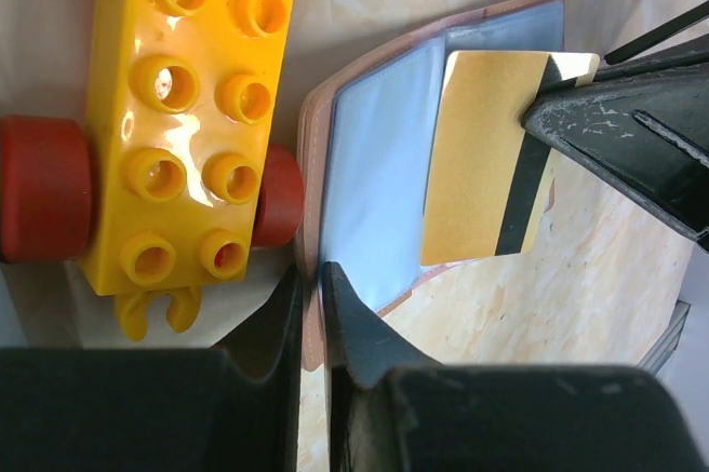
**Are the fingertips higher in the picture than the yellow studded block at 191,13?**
No.

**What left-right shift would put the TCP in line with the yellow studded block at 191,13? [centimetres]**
That's 2.0 cm to the left.

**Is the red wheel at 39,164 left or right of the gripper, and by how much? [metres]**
0.045 m to the left or so.

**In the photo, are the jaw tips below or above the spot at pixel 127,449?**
The jaw tips appear above the spot at pixel 127,449 in the photo.

